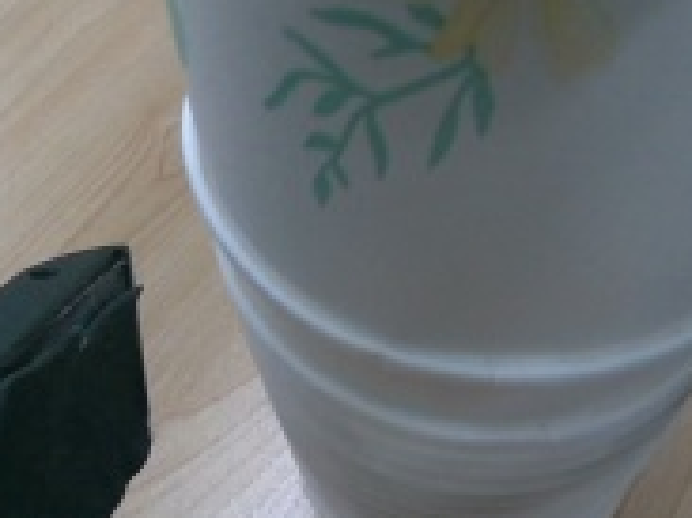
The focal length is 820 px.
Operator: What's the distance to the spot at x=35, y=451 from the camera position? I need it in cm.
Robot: 8.1 centimetres
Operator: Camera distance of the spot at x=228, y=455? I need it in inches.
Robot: 7.6 inches
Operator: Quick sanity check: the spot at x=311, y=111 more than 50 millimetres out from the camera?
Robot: yep
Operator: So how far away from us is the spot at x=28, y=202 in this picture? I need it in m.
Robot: 0.241 metres
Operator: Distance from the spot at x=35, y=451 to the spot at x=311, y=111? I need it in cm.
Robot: 4.3 centimetres
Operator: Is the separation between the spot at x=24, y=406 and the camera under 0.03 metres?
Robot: nope
